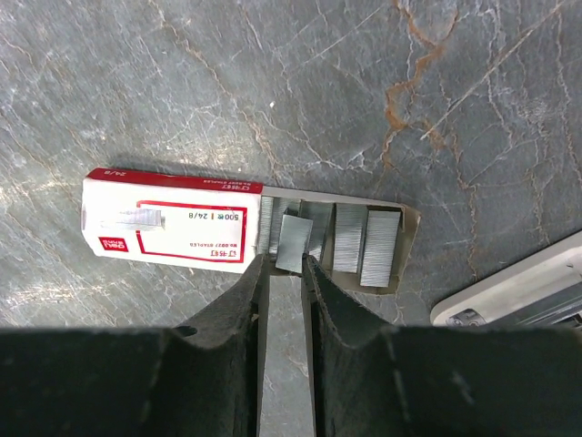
The spot at pixel 167,127 has a depth from the camera of 13.9 cm.
In the real scene, the stapler at 518,290 and the spot at pixel 283,187 are separated by 10.8 cm, point to point.
Between the spot at pixel 571,238 and the spot at pixel 326,301, the lens is nearest to the spot at pixel 326,301.
In camera coordinates, the stapler at 518,290 has a depth of 14.8 cm.
The camera sees the spot at pixel 283,187 at a depth of 14.6 cm.
Between the spot at pixel 224,118 and the spot at pixel 289,217, the distance is 4.6 cm.
The vector from the spot at pixel 457,311 to the spot at pixel 167,127 has a length of 14.7 cm.
